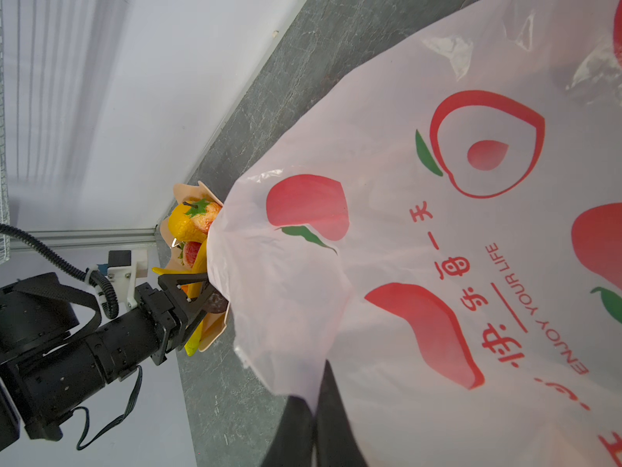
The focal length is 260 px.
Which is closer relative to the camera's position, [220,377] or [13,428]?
[13,428]

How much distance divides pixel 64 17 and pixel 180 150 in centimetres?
25.1

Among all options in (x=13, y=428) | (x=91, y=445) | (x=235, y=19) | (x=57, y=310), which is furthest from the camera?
(x=91, y=445)

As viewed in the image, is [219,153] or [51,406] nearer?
[51,406]

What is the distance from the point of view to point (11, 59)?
31.2 cm

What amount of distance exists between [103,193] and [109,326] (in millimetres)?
401

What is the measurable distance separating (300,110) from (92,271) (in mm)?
306

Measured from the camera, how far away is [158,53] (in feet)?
1.181

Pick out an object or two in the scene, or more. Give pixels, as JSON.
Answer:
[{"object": "plastic bag", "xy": [400, 250]}]

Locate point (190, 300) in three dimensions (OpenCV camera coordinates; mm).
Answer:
(-160, 82, 351)

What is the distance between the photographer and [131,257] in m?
0.350

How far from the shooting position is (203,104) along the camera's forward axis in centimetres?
45.4

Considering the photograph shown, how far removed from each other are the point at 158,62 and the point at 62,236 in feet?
1.650

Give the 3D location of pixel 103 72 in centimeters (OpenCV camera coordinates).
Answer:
(-28.9, -21.0, 35.9)

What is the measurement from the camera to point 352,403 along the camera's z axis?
0.141m

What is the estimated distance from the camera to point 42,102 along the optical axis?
366 mm

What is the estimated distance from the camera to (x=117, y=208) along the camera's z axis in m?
0.623

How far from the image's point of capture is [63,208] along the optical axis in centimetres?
55.7
